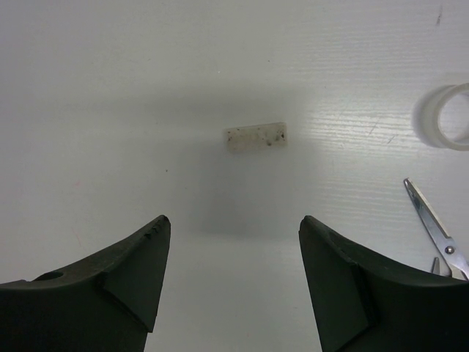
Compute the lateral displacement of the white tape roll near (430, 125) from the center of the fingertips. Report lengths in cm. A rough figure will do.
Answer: 16 centimetres right or so.
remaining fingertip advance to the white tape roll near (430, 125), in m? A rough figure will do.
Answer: The white tape roll near (430, 125): 0.10 metres.
